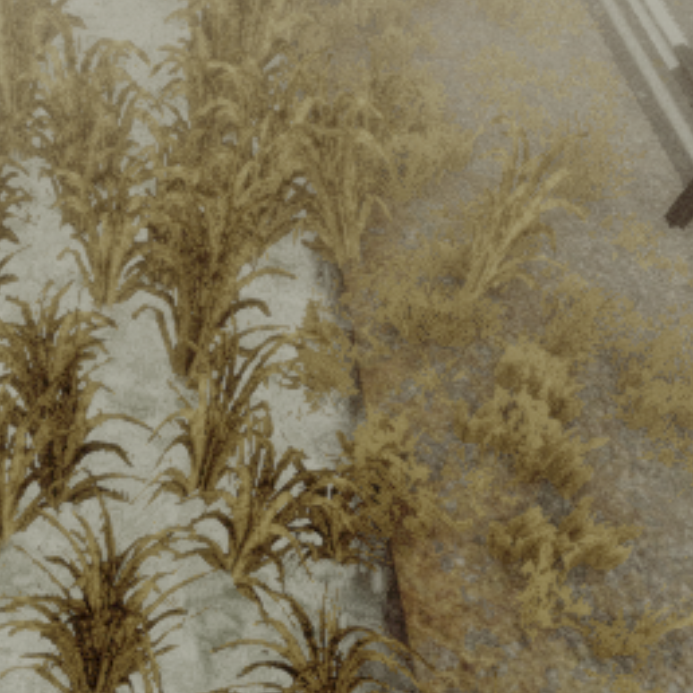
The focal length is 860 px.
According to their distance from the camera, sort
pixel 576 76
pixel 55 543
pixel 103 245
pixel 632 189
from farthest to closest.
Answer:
1. pixel 576 76
2. pixel 632 189
3. pixel 103 245
4. pixel 55 543

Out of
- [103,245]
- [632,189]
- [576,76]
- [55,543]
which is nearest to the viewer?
[55,543]

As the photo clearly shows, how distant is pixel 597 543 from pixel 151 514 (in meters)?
2.83

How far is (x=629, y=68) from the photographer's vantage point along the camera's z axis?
10.3m

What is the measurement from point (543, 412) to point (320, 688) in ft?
8.07

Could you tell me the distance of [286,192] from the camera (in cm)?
722

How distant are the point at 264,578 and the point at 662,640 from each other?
2.48m

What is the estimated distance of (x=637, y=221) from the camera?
8497 mm

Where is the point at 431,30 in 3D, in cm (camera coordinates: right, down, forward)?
(85, -345, 988)

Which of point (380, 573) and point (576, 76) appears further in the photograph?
point (576, 76)

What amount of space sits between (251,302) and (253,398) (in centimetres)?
107

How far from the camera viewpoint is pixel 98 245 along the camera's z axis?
5511 mm

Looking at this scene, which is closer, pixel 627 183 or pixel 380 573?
pixel 380 573

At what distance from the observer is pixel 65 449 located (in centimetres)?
469

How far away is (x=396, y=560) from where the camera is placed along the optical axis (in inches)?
218

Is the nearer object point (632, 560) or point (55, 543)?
point (55, 543)

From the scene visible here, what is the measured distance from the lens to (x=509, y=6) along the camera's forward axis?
10209mm

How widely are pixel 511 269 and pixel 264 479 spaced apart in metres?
3.17

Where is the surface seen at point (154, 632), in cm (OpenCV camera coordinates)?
(-118, 174, 500)

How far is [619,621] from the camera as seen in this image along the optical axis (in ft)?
17.1

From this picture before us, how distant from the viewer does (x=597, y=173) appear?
7.98 m

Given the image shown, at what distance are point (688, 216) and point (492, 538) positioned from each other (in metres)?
4.41

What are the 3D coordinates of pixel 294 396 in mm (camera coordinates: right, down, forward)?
(-432, 388, 6435)
